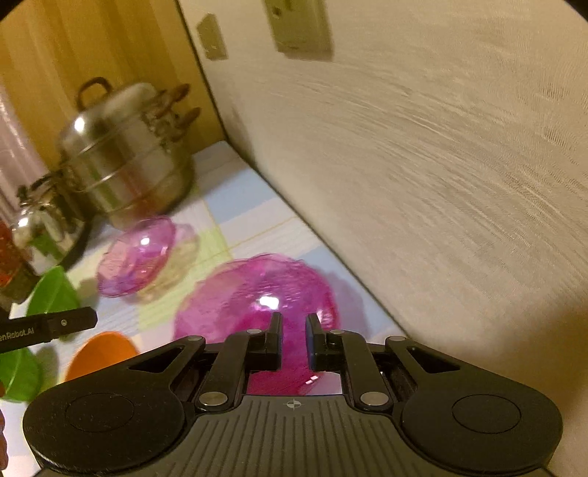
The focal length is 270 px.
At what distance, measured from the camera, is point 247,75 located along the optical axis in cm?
33.4

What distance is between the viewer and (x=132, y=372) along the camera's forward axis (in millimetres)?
60

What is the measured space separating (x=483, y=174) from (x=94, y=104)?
0.605 m

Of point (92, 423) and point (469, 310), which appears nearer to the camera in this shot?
point (92, 423)

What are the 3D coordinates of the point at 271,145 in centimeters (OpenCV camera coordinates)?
(-3.3, -16.8, 41.0)

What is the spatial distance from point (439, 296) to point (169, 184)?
1.685ft

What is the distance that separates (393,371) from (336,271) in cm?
27.5

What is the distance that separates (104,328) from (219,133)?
611 mm

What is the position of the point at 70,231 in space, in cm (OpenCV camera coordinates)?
(-56.4, -5.2, 53.0)

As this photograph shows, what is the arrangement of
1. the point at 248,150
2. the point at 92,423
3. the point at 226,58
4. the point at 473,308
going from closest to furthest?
the point at 92,423 < the point at 473,308 < the point at 226,58 < the point at 248,150

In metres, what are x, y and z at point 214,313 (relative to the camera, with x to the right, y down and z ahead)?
(-0.094, 0.075, 0.319)

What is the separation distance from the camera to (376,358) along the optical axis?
0.083 meters

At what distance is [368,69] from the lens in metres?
0.135

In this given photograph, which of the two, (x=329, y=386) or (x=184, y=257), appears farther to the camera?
(x=184, y=257)

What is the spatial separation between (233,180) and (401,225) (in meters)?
0.445

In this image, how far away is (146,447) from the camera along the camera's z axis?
36mm

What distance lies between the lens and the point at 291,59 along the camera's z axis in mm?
204

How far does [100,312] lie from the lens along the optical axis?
40.6 centimetres

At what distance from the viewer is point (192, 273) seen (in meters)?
0.410

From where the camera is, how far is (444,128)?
0.367ft

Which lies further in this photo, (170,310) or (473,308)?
(170,310)

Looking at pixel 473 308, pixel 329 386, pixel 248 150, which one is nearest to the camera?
pixel 473 308

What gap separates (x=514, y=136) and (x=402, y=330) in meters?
0.239
